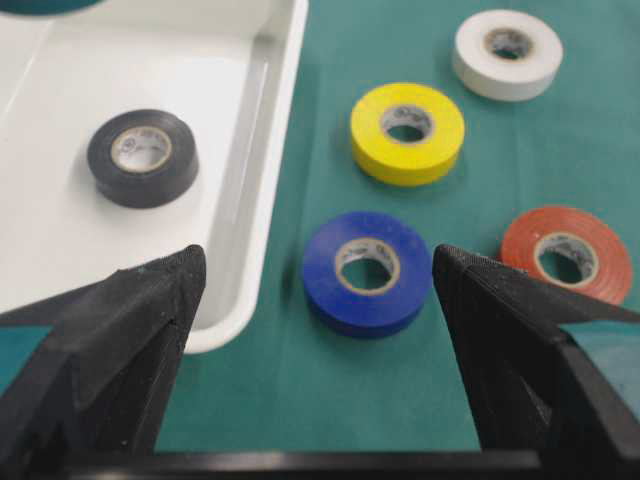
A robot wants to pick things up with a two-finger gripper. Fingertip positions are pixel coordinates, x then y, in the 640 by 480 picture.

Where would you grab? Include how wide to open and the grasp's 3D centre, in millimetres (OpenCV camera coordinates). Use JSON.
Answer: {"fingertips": [[290, 270], [434, 286]], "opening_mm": 84, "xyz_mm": [30, 25, 372]}

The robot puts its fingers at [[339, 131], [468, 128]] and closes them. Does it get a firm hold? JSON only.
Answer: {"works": true}

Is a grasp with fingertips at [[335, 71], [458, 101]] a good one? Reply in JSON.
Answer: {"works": false, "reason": "slips"}

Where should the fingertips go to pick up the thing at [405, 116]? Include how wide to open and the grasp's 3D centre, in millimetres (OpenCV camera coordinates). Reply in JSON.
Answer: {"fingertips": [[338, 125], [471, 152]], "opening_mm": 90, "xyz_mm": [63, -65, 428]}

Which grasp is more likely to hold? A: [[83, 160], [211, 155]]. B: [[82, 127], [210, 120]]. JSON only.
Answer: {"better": "A", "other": "slips"}

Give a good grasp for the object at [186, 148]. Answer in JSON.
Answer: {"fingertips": [[77, 185], [213, 146]]}

